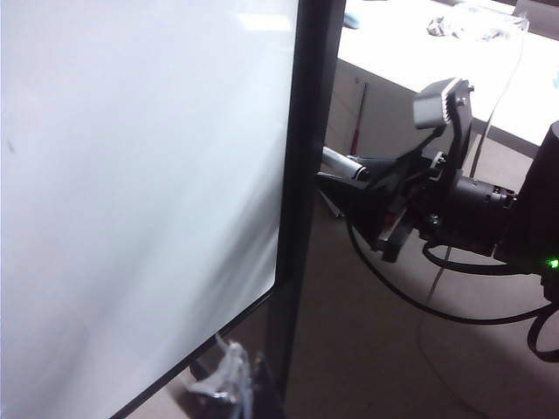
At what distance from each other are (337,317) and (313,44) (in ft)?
3.484

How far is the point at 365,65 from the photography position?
834 millimetres

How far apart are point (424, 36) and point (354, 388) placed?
3.091ft

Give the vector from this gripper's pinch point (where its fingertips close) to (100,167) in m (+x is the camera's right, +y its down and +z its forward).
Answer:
(-0.096, -0.063, 0.130)

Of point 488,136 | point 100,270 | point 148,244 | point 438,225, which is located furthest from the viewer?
point 488,136

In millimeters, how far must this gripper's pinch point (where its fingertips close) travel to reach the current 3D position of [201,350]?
354

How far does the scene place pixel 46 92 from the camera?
0.185m

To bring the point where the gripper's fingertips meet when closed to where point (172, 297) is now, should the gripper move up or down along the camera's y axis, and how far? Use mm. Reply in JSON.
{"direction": "down", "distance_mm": 36}

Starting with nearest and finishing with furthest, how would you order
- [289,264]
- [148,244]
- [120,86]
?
[120,86] < [148,244] < [289,264]

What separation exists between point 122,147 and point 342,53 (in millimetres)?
754

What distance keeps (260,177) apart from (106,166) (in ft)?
0.486

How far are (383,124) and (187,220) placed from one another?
1.127 m

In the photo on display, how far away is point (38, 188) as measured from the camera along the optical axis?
0.671 feet

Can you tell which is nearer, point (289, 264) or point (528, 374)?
point (289, 264)

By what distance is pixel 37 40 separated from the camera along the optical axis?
171 mm

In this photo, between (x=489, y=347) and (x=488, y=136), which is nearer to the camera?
(x=488, y=136)

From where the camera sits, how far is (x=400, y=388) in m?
1.086

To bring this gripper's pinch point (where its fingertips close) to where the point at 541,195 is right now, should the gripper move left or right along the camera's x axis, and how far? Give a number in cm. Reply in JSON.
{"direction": "right", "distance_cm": 18.1}

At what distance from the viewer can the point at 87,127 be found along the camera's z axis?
208 mm

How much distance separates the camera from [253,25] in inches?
10.26

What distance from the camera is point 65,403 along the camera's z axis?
301mm

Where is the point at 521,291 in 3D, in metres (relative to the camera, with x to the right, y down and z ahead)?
(0.806, 0.278, 1.373)

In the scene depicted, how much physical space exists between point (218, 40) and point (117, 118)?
0.079m

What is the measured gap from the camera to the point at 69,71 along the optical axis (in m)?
0.187

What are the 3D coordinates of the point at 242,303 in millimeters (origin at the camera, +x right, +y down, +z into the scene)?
(-50, 104, 446)

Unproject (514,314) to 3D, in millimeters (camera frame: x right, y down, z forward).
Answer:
(743, 340, 1300)
